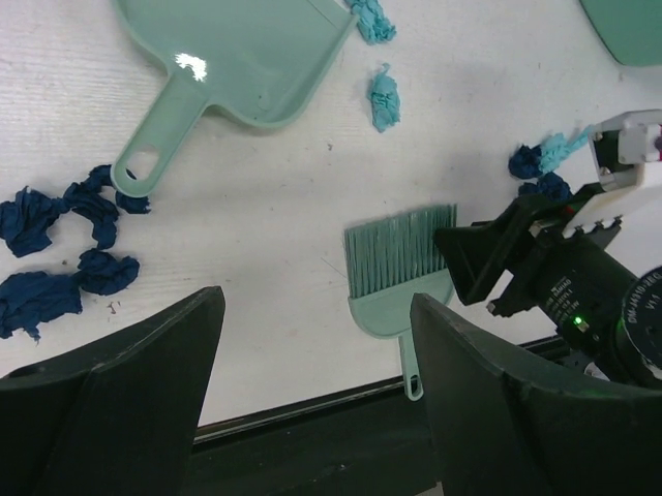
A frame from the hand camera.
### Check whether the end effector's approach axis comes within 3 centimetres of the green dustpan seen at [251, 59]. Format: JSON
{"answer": false}

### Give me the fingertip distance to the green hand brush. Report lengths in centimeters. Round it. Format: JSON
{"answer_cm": 24}

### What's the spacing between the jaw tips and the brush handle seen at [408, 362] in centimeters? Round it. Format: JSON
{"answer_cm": 29}

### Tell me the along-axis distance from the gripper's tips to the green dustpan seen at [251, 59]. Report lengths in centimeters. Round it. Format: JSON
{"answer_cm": 21}

